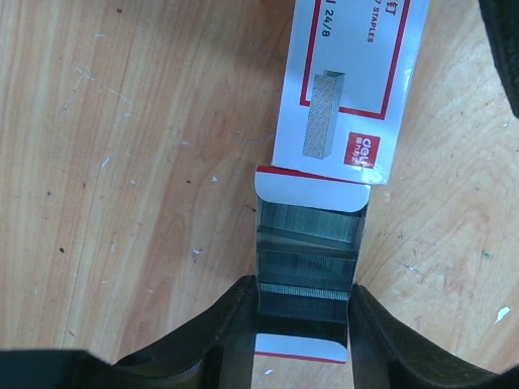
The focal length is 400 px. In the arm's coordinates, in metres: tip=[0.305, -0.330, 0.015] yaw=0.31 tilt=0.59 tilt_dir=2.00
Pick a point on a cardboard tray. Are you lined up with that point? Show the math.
Cardboard tray: at (300, 346)
Where the gripper would land: (304, 290)
Error right in the image ≈ 0.000 m
Error up in the image ≈ -0.019 m
Image right, in the arm's axes = (cos(yaw), sin(yaw)) = (cos(0.31), sin(0.31)) = (0.952, 0.305)
Image up, in the arm's axes = (-sin(yaw), cos(yaw)) = (-0.305, 0.952)
Move = error right × image right + error up × image up = 0.000 × (0.952, 0.305) + (-0.019) × (-0.305, 0.952) = (0.006, -0.018) m
New position = tip + move = (0.305, -0.330) + (0.006, -0.018) = (0.311, -0.348) m
Length of the move = √(0.006² + (-0.018)²) = 0.019 m
Lined up (within 0.02 m)? 0.019 < 0.02, so yes
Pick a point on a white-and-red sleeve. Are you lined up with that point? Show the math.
White-and-red sleeve: at (345, 86)
Where the gripper would land: (304, 290)
Error right in the image ≈ 0.013 m
Error up in the image ≈ 0.071 m
Image right, in the arm's axes = (cos(yaw), sin(yaw)) = (cos(0.31), sin(0.31)) = (0.952, 0.305)
Image up, in the arm's axes = (-sin(yaw), cos(yaw)) = (-0.305, 0.952)
Move = error right × image right + error up × image up = 0.013 × (0.952, 0.305) + 0.071 × (-0.305, 0.952) = (-0.009, 0.072) m
New position = tip + move = (0.305, -0.330) + (-0.009, 0.072) = (0.296, -0.258) m
Length of the move = √((-0.009)² + 0.072²) = 0.073 m
Lined up (within 0.02 m)? 0.073 ≥ 0.02, so no
